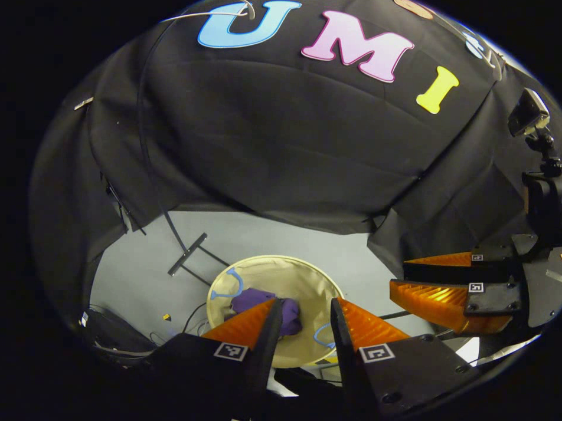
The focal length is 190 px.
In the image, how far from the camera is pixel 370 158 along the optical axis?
697mm

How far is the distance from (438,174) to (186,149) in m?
1.15

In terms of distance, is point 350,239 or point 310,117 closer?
point 310,117

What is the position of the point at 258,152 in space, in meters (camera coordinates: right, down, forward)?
(-0.091, -0.255, 0.700)

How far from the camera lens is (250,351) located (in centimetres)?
7.2

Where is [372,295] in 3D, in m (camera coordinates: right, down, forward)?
(0.456, 0.499, 0.794)

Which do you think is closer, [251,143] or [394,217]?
[251,143]

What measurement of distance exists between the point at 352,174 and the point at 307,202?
0.875 feet

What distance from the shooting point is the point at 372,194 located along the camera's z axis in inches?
33.27

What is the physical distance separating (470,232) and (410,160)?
470 mm

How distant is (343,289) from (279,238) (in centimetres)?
41.9

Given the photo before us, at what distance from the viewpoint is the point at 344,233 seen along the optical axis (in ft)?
3.28

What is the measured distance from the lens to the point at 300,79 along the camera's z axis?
476 millimetres

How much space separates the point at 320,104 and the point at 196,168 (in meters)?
0.57

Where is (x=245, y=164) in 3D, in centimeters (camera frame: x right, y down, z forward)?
(-14.9, -21.2, 73.9)

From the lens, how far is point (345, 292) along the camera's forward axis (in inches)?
30.58

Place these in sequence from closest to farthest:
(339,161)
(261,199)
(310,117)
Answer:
(310,117) → (339,161) → (261,199)

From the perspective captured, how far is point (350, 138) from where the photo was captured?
639 millimetres

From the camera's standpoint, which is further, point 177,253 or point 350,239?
point 350,239

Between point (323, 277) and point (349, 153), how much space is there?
1.790 feet

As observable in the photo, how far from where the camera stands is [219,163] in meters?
0.72

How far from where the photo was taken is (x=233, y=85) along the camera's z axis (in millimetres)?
474

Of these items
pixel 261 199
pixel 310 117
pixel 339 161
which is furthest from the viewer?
pixel 261 199
